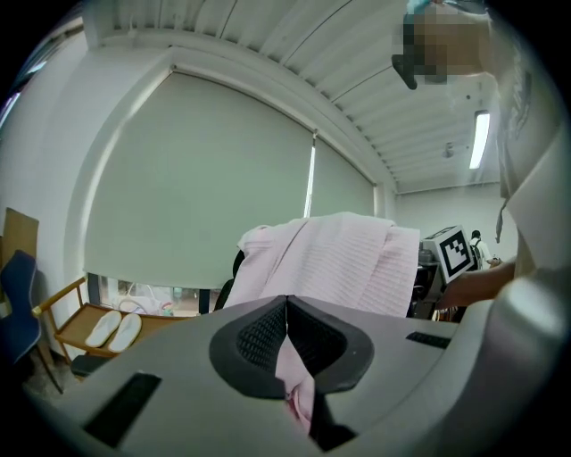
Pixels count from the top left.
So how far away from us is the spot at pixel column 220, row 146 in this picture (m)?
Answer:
Close to 0.919m.
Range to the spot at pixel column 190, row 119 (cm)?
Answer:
I'd say 76.3cm.
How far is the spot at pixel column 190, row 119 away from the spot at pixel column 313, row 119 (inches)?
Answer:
Looks like 51.6in.
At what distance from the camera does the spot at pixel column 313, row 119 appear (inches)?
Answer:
It's about 52.2in away.
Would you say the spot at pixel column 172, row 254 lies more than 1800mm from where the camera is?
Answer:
Nope
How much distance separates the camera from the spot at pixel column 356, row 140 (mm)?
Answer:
Roughly 1640mm from the viewpoint.
